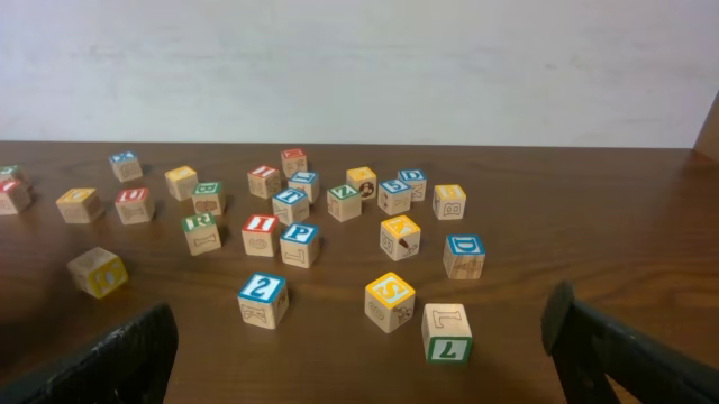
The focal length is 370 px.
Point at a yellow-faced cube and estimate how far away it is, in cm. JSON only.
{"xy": [96, 268], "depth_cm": 30.9}
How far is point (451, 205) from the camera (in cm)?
41.3
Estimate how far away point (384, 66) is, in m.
0.552
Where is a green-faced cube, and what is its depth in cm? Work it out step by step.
Pixel: (445, 324)
Edges: (447, 304), (447, 361)
Apparent span = 361 - 304 = 57 px
Physical span: about 4.0 cm
Depth = focal length * physical span / apparent span = 370 * 4.0 / 57 = 26.0 cm
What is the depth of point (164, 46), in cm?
54.1
